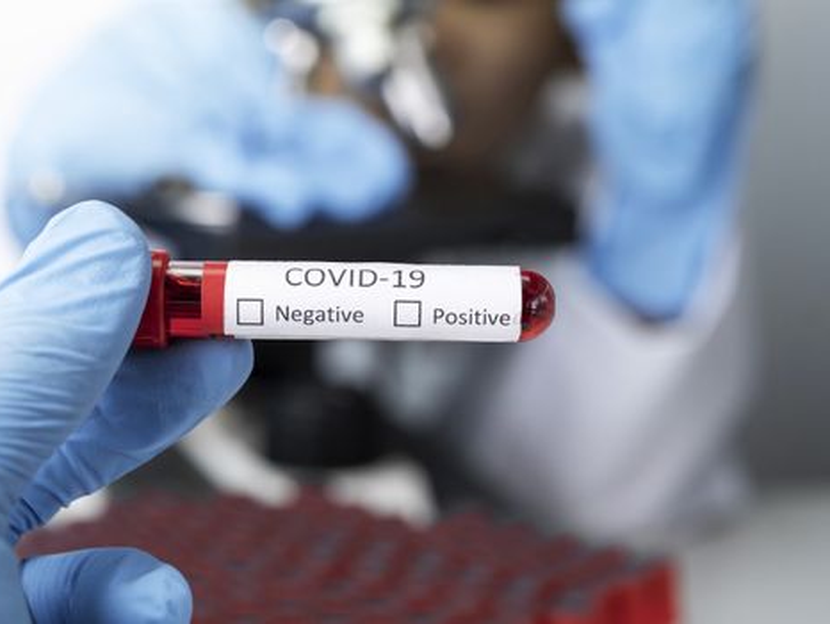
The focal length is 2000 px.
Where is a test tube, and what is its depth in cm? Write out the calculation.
Position in the image: (344, 302)
Opposite edges: (148, 298), (554, 302)
Span in pixels = √((554 − 148)² + (302 − 298)²) = 406 px
Real span ≈ 6.9 cm
Distance from the camera = focal length × real span ÷ span in pixels = 2000 × 6.9 ÷ 406 = 34.0 cm
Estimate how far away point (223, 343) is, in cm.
35.3
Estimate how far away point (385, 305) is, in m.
0.337
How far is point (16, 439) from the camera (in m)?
0.330
